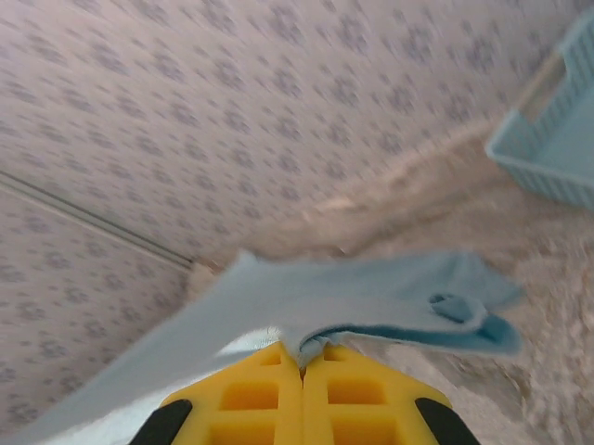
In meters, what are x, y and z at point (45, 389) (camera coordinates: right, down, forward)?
(-0.489, 0.323, 0.692)

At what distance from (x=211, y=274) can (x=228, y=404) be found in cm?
84.5

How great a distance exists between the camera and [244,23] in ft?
1.52

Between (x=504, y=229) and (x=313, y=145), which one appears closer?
(x=504, y=229)

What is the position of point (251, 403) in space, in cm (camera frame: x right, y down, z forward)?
(-1.0, 3.7, 7.3)

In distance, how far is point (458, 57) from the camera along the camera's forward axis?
47.7cm

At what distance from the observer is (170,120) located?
23.99 inches

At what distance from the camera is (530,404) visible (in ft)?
1.14

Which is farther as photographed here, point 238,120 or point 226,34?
point 238,120

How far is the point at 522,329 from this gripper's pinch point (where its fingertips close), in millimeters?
381

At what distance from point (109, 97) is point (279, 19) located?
312 mm

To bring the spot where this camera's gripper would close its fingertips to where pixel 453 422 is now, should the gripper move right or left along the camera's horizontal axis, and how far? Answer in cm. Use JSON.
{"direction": "right", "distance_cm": 2.3}

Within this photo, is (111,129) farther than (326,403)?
Yes

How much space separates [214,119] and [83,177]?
36.0 centimetres

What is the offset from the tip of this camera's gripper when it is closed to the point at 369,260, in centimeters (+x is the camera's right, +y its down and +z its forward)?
(11.0, 2.4, 47.2)

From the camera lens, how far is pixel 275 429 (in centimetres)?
5.7

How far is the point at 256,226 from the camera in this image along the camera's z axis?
33.18 inches

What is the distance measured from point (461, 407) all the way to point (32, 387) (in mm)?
749

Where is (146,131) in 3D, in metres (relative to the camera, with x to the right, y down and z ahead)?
(-0.267, -0.162, 0.634)

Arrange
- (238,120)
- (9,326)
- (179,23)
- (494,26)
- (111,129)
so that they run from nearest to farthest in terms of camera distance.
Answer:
(494,26)
(179,23)
(238,120)
(111,129)
(9,326)

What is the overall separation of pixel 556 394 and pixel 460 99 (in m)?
0.39

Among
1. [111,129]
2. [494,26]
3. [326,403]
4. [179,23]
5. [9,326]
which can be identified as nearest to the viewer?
[326,403]

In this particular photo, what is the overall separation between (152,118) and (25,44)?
0.621 ft

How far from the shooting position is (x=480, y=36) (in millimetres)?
452

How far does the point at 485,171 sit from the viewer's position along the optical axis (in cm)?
49.9

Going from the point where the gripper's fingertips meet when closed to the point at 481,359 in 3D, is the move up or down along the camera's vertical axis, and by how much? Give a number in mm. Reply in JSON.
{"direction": "down", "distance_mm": 115}

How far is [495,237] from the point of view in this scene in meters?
0.45
